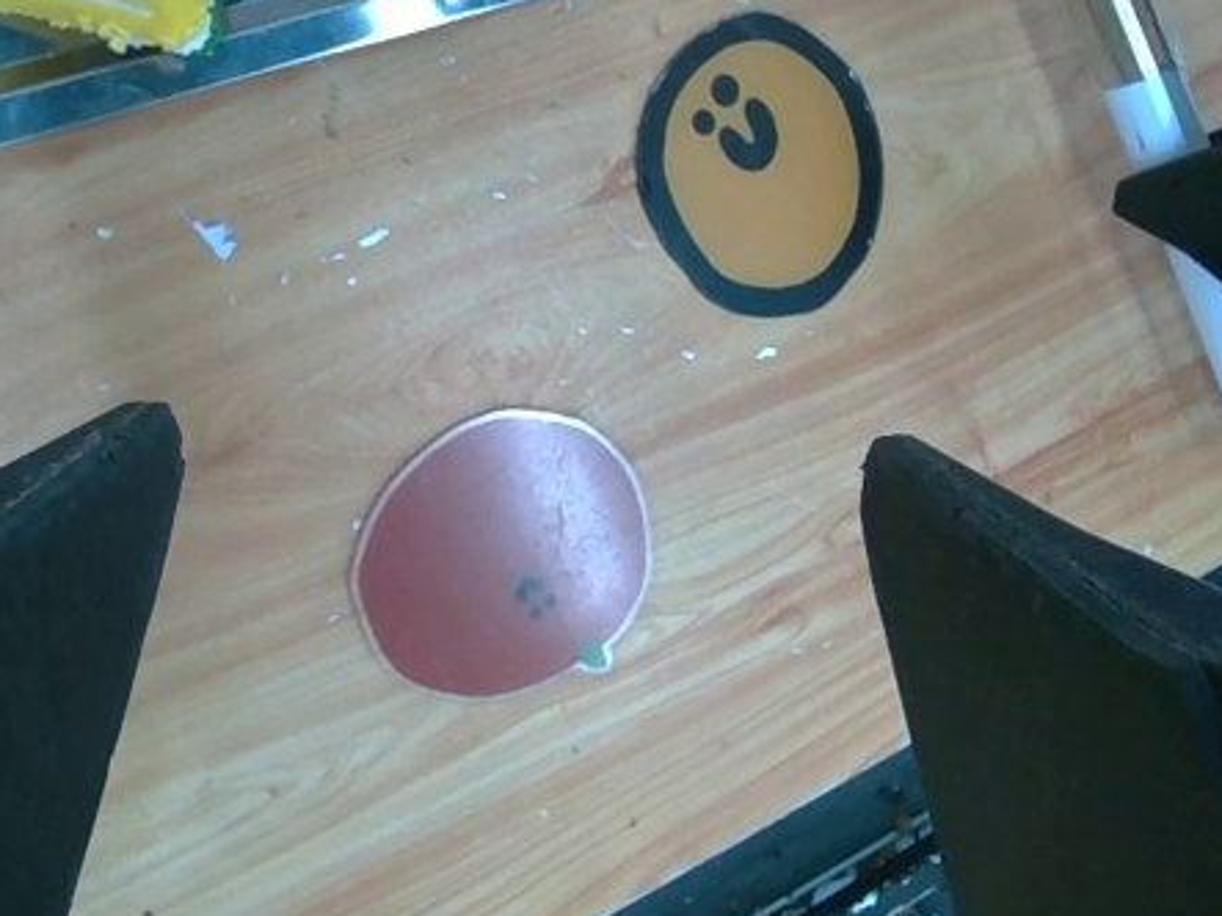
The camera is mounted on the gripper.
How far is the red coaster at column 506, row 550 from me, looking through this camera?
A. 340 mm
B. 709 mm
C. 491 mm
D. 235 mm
A.

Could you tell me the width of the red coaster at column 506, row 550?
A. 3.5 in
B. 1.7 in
A.

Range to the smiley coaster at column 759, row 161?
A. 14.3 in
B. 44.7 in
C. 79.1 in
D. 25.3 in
A.

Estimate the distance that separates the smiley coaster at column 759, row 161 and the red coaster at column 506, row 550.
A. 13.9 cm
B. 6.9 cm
A.

